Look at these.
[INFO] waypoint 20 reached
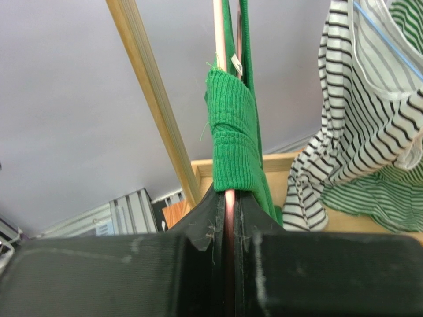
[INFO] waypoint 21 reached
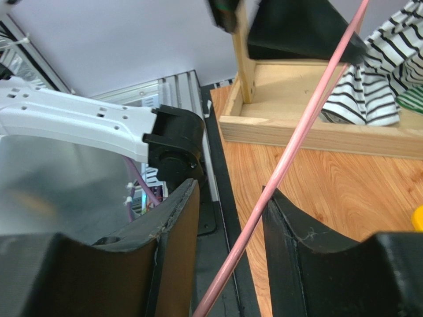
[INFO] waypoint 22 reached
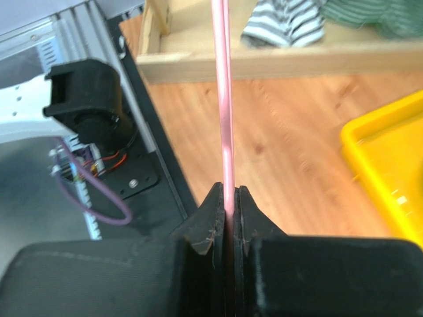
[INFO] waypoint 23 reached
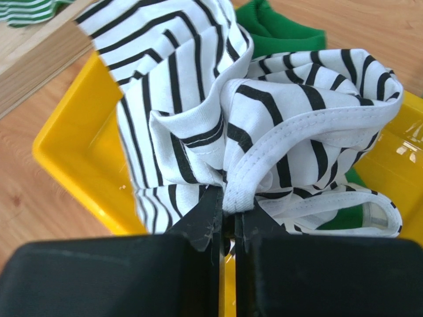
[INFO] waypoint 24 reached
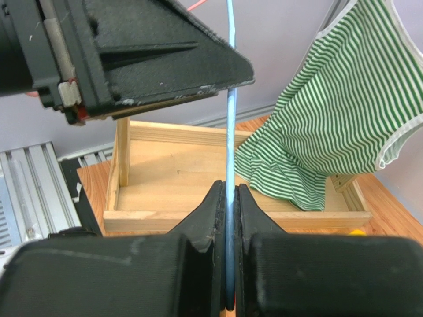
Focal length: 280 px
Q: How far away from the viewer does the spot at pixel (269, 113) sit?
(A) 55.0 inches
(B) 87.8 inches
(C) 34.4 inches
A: C
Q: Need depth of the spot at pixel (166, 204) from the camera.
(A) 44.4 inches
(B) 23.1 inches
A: B
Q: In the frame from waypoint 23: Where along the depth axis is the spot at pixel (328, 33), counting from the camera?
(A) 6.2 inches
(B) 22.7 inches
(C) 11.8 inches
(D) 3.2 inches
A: C
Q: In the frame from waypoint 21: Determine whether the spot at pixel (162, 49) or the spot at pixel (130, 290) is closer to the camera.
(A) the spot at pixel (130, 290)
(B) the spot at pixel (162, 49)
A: A
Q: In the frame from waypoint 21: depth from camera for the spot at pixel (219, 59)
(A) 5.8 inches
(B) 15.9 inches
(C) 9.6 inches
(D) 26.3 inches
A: D
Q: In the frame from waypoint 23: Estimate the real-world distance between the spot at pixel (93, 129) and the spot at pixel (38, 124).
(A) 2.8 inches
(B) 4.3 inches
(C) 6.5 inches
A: B
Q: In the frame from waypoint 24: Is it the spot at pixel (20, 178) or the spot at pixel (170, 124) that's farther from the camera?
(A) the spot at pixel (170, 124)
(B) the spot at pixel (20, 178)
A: A
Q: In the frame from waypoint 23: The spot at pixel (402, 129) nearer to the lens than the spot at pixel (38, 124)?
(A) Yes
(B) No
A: A
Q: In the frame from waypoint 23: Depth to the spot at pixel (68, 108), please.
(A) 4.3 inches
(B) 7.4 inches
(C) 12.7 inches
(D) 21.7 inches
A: C
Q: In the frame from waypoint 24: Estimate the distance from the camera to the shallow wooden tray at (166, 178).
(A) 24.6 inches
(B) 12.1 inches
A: A
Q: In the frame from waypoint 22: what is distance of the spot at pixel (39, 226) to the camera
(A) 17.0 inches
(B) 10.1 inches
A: A
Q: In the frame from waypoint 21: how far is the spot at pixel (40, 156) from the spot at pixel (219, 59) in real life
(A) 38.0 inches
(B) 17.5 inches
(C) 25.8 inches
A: B
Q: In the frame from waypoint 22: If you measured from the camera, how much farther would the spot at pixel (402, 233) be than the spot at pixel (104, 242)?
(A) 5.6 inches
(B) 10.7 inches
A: B
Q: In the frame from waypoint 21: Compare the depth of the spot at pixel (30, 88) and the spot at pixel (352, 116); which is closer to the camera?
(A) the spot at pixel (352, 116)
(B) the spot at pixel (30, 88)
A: B
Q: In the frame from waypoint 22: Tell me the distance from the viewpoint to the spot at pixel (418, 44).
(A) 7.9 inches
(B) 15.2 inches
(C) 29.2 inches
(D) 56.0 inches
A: B
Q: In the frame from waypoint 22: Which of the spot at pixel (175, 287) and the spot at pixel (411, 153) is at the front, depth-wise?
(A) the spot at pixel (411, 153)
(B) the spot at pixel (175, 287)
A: B
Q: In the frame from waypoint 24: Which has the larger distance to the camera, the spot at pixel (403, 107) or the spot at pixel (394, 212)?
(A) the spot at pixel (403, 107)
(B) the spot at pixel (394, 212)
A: B
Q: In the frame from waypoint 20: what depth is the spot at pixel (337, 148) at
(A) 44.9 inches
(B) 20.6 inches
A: B
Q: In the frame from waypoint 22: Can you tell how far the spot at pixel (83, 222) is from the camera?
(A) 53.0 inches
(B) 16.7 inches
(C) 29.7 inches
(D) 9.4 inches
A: B
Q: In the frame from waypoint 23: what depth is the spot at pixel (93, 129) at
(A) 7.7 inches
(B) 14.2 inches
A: B
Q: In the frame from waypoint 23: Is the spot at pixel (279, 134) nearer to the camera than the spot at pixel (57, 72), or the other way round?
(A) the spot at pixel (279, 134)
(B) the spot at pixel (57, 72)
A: A
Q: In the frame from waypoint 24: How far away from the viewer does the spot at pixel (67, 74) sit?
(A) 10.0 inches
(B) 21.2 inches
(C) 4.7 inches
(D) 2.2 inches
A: C
